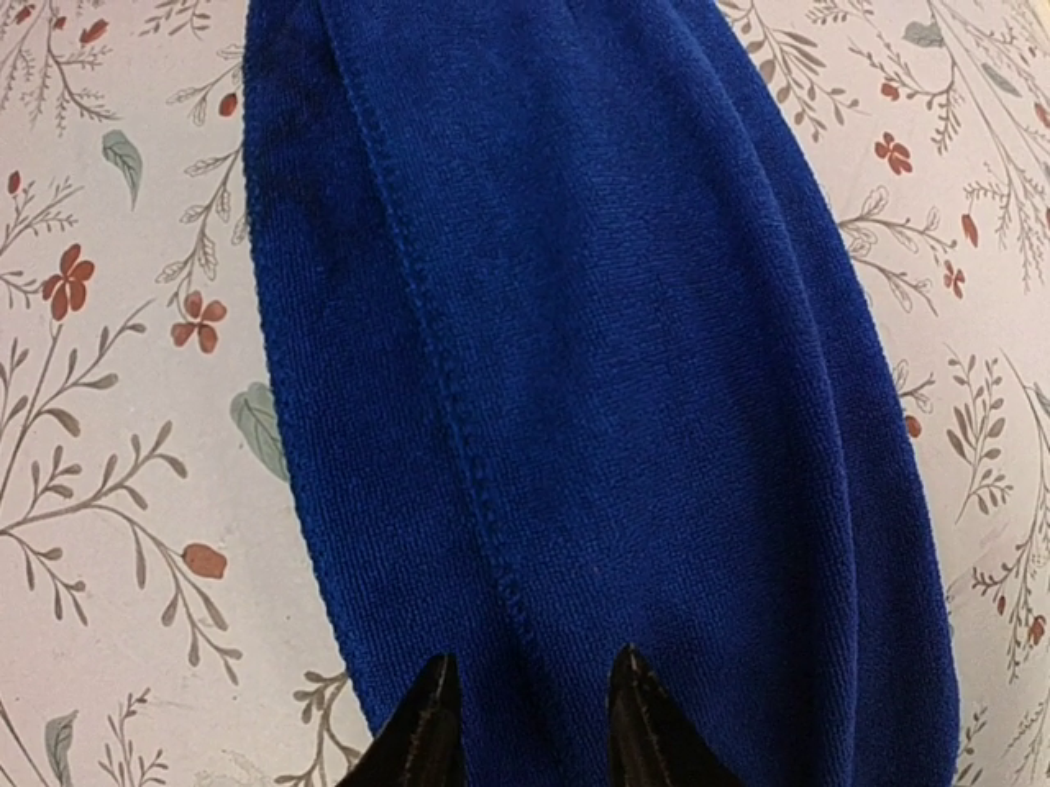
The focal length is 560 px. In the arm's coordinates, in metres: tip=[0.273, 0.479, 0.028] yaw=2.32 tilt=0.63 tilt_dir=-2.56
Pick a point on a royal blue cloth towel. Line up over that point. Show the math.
Royal blue cloth towel: pixel (588, 410)
Going straight down, the gripper lands at: (527, 656)
Offset right in the picture ~ 0.014 m
Offset up in the picture ~ 0.051 m
Picture right, in the arm's axes = (cos(yaw), sin(yaw)) = (cos(2.32), sin(2.32)) = (-0.681, 0.732)
Picture up, in the arm's axes = (-sin(yaw), cos(yaw)) = (-0.732, -0.681)
Move = offset right * picture right + offset up * picture up = 0.014 * (-0.681, 0.732) + 0.051 * (-0.732, -0.681) = (-0.047, -0.024) m
Target = tip + move = (0.273, 0.479) + (-0.047, -0.024) = (0.226, 0.455) m
Length of the move = sqrt((-0.047)**2 + (-0.024)**2) = 0.053 m
Already lined up (within 0.02 m)? 0.053 >= 0.02, so no
